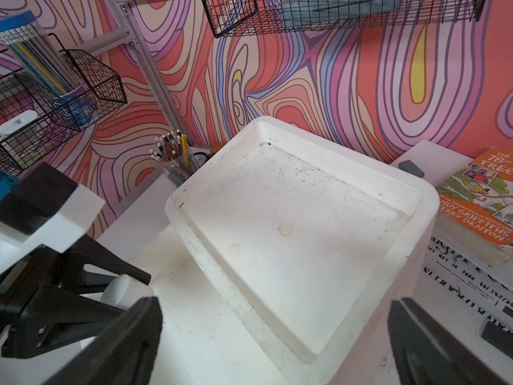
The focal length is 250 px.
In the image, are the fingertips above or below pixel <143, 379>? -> above
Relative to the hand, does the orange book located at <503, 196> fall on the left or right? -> right
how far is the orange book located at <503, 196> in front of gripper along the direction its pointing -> 267 millimeters
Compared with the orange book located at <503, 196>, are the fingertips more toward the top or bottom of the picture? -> bottom
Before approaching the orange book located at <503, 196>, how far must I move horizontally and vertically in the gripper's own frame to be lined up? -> right: 342 millimeters / down: 116 millimeters
